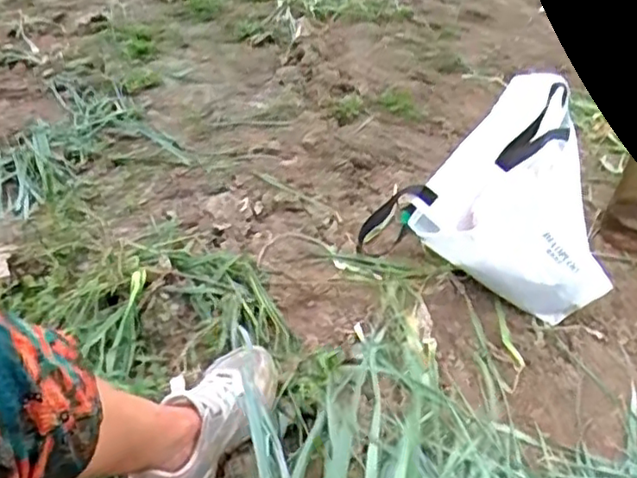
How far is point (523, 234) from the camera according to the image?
0.896m

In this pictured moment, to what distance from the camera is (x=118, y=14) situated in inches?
62.66

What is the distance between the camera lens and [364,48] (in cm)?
165.6

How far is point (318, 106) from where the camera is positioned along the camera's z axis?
1440mm

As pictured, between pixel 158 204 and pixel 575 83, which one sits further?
pixel 575 83

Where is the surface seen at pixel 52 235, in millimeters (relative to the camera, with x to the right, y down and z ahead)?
(-437, -6, 1081)

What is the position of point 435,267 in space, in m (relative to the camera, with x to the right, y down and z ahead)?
(0.194, 0.048, 1.092)

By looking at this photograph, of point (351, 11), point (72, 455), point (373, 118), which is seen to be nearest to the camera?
point (72, 455)

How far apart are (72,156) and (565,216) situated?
89.8 cm

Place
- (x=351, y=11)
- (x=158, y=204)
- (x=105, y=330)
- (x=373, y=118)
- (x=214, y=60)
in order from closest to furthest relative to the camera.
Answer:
(x=105, y=330), (x=158, y=204), (x=373, y=118), (x=214, y=60), (x=351, y=11)

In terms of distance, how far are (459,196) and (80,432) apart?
695mm

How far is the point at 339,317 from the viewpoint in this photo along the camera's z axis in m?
1.001

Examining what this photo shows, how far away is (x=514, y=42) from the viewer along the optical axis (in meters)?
1.742

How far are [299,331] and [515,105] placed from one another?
18.51 inches

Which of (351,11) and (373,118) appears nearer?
(373,118)

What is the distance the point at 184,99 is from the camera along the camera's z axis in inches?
57.30

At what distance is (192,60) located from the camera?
1.629 m

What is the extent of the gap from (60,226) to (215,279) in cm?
29.9

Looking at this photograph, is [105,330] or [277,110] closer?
[105,330]

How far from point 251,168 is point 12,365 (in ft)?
2.804

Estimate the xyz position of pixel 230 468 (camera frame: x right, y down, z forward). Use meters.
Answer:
(-0.105, 0.275, 0.791)

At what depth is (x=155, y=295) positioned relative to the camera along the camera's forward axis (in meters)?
0.951

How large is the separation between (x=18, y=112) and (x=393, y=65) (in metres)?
0.868
